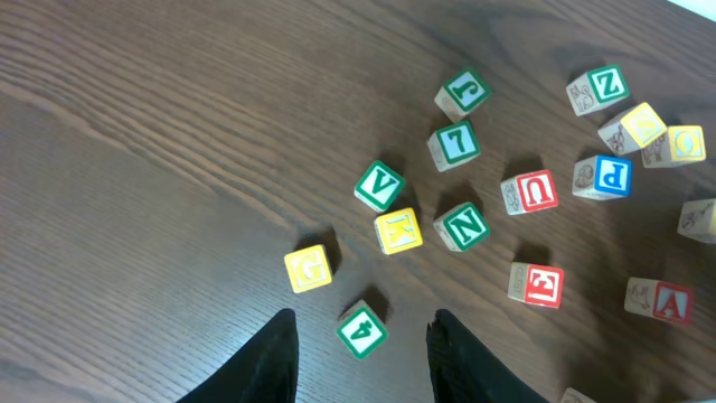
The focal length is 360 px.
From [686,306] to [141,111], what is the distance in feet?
1.571

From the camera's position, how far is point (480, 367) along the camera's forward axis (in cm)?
6.4

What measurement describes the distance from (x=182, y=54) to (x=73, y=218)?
17.0 cm

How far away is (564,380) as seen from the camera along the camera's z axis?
30.3 centimetres

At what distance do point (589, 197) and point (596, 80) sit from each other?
100 millimetres

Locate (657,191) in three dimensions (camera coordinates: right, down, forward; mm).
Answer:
(268, -9, 325)

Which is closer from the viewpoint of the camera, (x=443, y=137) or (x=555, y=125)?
(x=443, y=137)

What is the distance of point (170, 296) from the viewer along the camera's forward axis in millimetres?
300

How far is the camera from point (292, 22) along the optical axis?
1.087ft

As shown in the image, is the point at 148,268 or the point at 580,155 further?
the point at 580,155

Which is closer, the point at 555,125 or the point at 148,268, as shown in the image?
the point at 148,268

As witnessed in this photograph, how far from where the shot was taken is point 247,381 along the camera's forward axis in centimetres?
6.0

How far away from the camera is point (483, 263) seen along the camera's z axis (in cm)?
31.2

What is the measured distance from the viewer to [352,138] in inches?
12.62

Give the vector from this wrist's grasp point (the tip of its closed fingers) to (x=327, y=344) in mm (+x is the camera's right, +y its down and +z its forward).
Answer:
(-27, 84, 205)

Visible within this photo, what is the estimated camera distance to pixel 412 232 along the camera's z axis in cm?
28.3

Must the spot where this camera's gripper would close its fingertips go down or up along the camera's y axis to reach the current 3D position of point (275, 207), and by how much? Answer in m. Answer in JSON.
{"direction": "up", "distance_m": 0.029}

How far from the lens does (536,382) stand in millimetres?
302

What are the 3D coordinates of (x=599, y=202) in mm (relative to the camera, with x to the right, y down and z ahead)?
(213, 0, 321)

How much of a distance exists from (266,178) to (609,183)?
28.4cm

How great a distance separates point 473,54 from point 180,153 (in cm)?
27.8

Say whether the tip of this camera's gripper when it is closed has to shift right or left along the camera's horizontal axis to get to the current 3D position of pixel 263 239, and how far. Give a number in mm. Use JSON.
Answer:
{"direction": "left", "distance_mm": 81}

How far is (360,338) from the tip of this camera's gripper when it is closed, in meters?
0.190

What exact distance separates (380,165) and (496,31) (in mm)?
177

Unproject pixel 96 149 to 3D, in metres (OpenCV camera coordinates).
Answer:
(-0.228, -0.045, 0.311)
